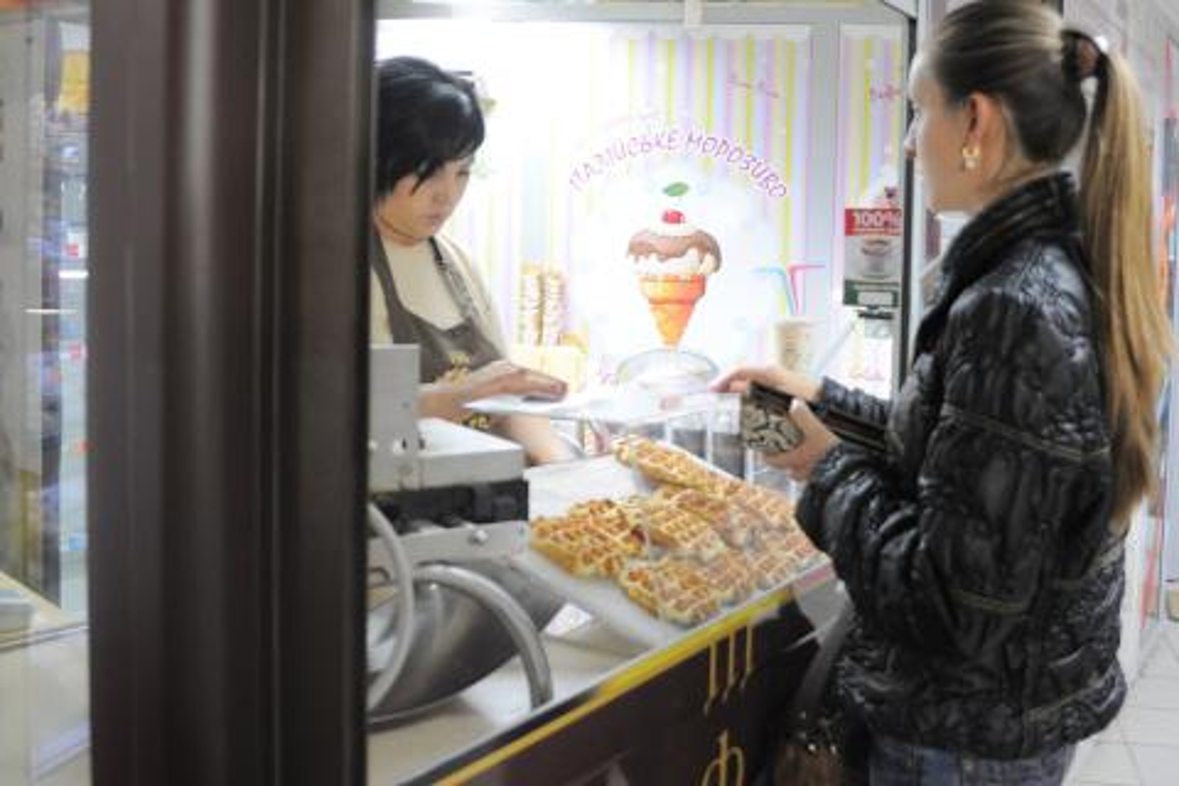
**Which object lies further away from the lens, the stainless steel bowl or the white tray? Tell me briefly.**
Looks like the white tray.

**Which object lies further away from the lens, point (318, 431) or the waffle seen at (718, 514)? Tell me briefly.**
Looks like the waffle seen at (718, 514).

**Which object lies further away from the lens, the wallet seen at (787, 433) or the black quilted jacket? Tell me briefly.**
Looks like the wallet.

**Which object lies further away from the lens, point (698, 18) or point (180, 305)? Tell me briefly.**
Looks like point (698, 18).

